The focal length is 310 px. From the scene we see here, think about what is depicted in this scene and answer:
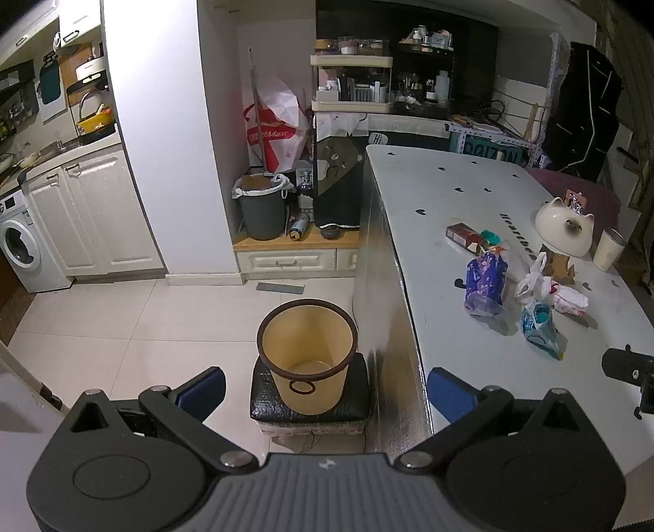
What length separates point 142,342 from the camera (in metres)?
1.314

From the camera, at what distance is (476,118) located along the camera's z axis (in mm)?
1204

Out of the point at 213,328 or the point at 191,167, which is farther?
the point at 213,328

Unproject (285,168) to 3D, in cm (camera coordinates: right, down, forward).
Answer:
(-19.8, -62.8, 137.0)

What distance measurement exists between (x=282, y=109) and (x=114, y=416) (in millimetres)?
1339

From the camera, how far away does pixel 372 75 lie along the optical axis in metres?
1.016

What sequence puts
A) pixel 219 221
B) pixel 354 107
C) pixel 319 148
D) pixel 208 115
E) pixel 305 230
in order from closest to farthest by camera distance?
pixel 208 115 < pixel 354 107 < pixel 319 148 < pixel 219 221 < pixel 305 230

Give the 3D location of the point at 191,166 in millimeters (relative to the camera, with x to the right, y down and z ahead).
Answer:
(-571, -558, 1114)

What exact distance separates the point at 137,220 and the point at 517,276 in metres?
1.586

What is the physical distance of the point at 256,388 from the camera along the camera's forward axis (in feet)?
3.056

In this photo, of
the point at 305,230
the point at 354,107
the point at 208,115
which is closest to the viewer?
the point at 208,115

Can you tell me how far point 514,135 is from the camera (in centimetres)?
107.9

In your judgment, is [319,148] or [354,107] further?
[319,148]

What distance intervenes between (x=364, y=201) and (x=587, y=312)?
797 mm

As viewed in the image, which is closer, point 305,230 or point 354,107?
point 354,107

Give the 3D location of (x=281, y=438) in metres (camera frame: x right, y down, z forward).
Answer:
(-0.166, 0.513, 1.030)

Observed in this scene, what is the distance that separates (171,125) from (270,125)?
0.454 meters

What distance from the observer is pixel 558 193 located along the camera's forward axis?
0.942 metres

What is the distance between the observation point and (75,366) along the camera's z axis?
117.4 cm

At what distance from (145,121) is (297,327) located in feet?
3.445

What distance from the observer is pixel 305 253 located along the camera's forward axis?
147.9 cm

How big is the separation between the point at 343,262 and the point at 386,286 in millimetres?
865

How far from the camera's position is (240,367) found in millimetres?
1241
